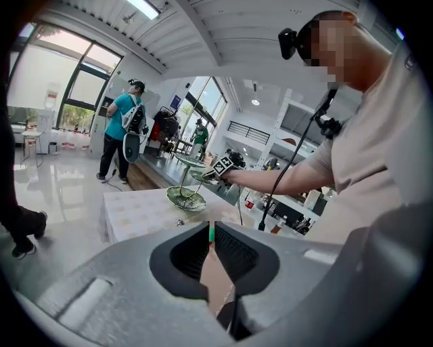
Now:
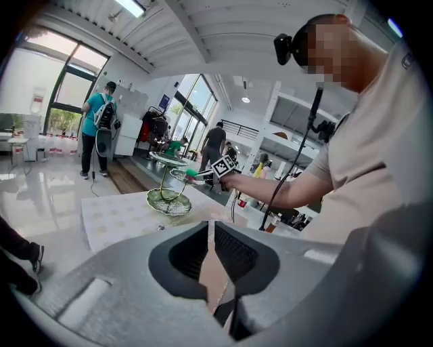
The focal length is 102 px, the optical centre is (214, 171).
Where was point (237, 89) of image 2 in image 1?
[247, 92]
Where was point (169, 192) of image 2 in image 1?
[185, 190]
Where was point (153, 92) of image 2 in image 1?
[165, 92]
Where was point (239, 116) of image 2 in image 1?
[249, 118]
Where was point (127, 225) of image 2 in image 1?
[150, 218]
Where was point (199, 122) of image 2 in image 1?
[209, 123]
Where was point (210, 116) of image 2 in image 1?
[220, 118]
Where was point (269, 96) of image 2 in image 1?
[279, 101]
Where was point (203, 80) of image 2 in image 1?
[213, 82]
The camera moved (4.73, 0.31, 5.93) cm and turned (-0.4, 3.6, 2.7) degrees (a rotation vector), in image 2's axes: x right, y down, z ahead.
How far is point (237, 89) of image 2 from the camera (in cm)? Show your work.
In image 1: (247, 92)
Lens distortion: too large to triangulate
Depth ~ 485.6 cm
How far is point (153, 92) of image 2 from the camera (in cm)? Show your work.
In image 1: (165, 92)
Lens distortion: too large to triangulate
Depth ~ 241.0 cm
